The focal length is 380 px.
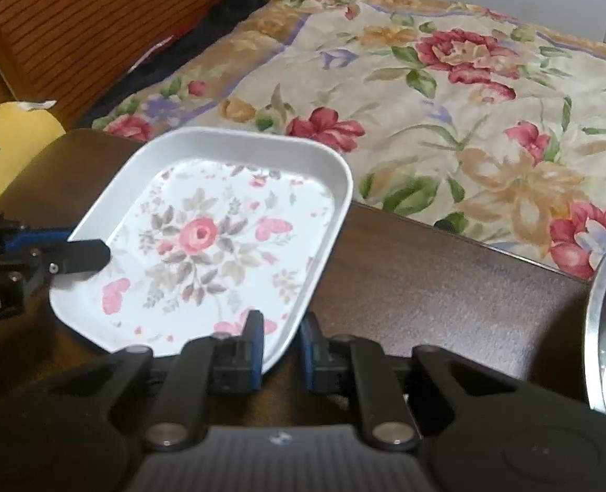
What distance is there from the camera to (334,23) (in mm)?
883

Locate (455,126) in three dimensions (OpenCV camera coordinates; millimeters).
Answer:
(274, -210, 627)

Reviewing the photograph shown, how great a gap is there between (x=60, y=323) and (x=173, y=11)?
0.966m

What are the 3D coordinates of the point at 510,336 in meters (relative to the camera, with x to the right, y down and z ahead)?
(0.096, 0.043, 0.157)

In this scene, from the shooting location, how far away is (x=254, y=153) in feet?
0.697

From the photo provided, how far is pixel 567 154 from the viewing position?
0.574 metres

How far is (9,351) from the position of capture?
0.603 ft

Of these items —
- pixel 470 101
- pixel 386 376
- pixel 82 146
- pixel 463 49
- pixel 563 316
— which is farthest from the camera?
pixel 463 49

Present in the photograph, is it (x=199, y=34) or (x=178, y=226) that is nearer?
(x=178, y=226)

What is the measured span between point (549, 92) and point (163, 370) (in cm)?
89.4

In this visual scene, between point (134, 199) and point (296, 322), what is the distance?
140mm

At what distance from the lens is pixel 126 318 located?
0.560ft

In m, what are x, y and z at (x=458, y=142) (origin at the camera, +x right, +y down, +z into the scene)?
(0.267, -0.174, 0.606)

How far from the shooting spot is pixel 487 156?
1.924ft

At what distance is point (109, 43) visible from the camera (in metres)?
0.733

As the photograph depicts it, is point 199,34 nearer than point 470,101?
No

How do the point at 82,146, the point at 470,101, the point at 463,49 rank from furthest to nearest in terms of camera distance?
the point at 463,49, the point at 470,101, the point at 82,146

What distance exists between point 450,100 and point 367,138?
0.663 feet

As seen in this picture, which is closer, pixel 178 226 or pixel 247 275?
pixel 247 275

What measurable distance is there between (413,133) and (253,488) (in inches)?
25.72

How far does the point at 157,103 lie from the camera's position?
0.696 meters

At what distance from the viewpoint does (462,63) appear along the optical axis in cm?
74.4

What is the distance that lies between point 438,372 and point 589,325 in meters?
0.084
